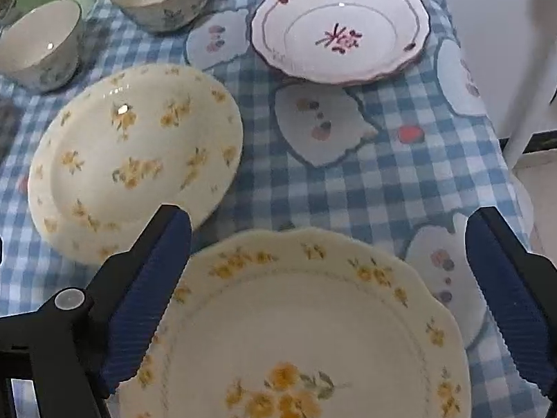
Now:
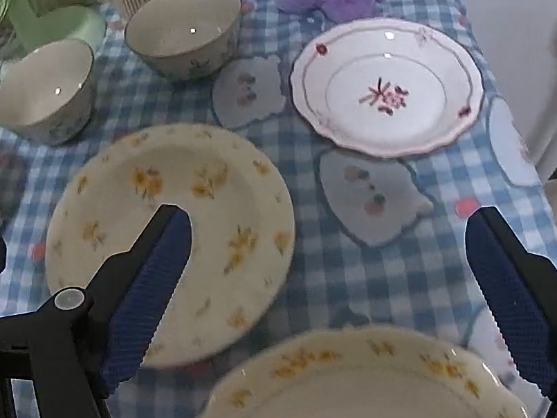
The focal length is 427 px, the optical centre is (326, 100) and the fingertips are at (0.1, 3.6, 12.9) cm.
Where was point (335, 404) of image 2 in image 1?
[270, 307]
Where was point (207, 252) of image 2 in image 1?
[168, 171]
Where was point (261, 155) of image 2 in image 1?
[219, 85]
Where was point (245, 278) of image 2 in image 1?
[196, 188]
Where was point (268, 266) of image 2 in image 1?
[215, 176]
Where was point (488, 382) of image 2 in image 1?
[418, 291]
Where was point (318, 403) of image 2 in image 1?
[254, 306]
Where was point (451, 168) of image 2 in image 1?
[397, 99]
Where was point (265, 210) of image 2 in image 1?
[218, 130]
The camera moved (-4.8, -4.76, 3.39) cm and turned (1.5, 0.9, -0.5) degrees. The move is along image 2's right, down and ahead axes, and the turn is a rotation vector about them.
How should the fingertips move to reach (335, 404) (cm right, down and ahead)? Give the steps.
In image 1: (270, 307)
Lens distortion: too large to triangulate
Depth ≈ 21.9 cm
Right of the camera ≈ 0.5 cm
Down from the camera ≈ 19.2 cm
From the fingertips = (right, down, depth) − fingertips = (0.5, 19.2, 21.9) − (0.1, 3.6, 12.9) = (0.4, 15.6, 9.0) cm
Between the fingers? no
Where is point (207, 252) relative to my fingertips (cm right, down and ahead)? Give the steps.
In image 1: (168, 171)
Lens distortion: too large to triangulate
Depth ≈ 30.1 cm
Right of the camera ≈ -9.1 cm
Down from the camera ≈ 11.5 cm
From the fingertips = (right, down, depth) − fingertips = (-9.1, 11.5, 30.1) − (0.1, 3.6, 12.9) = (-9.2, 7.9, 17.2) cm
Between the fingers? no
